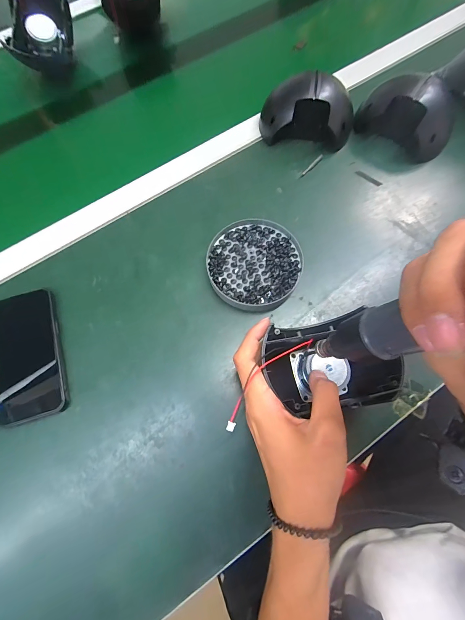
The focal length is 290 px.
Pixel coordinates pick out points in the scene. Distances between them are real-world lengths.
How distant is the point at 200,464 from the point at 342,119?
46.5 centimetres

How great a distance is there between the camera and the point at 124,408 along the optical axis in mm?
318

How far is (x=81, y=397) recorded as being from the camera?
32.1cm

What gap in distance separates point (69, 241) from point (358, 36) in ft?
4.842

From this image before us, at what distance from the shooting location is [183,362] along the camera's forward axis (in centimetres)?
33.3

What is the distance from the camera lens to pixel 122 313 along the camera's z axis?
35.3 centimetres

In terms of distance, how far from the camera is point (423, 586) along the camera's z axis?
0.970 ft

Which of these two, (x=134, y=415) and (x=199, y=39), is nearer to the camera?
(x=134, y=415)

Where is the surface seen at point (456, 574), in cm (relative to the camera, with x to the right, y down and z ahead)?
(23.3, 27.6, 30.6)

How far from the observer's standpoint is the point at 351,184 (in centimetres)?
40.3

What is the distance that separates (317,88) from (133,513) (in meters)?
0.531

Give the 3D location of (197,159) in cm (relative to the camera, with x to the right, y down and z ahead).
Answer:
(-5.1, -21.6, 42.1)

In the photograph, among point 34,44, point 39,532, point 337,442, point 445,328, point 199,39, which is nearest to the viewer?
point 445,328

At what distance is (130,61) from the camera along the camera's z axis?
1.789 ft

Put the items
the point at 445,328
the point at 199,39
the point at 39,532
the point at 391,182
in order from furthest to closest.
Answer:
1. the point at 199,39
2. the point at 391,182
3. the point at 39,532
4. the point at 445,328

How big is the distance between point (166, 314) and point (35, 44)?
508 mm

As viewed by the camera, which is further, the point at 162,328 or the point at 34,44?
the point at 34,44

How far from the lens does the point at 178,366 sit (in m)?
0.332

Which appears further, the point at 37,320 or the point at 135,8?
the point at 135,8

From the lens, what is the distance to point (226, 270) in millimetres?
355

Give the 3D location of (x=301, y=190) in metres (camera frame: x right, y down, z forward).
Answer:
(0.096, -0.165, 0.404)

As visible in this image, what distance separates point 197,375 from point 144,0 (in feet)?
2.065

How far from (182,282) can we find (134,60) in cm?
48.4
